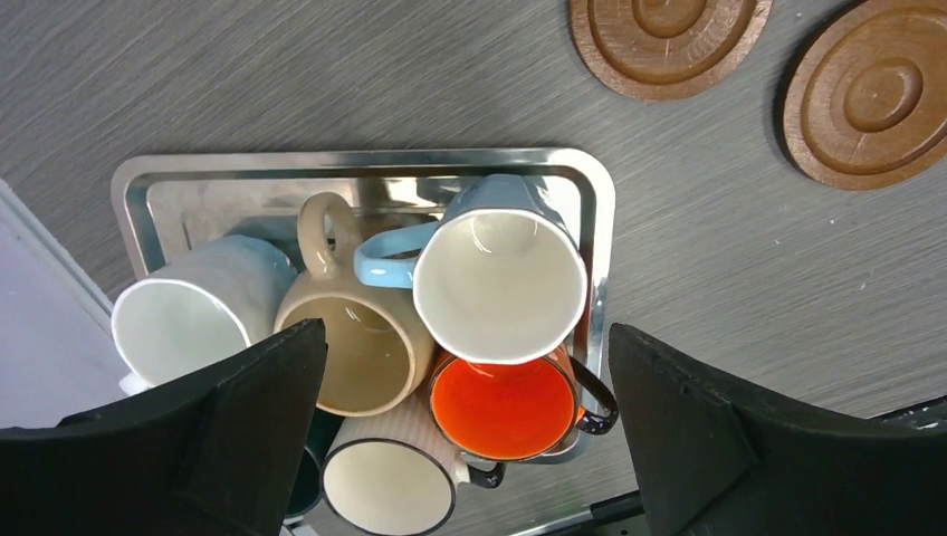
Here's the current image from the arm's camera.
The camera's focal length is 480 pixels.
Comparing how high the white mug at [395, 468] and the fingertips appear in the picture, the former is lower.
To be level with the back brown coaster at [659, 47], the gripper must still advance 19.4 cm.
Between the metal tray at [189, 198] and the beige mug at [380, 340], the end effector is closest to the beige mug.
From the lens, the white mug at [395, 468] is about 30.3 cm away.
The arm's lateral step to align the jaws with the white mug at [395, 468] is 4.6 cm to the left.
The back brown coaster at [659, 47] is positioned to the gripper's right.
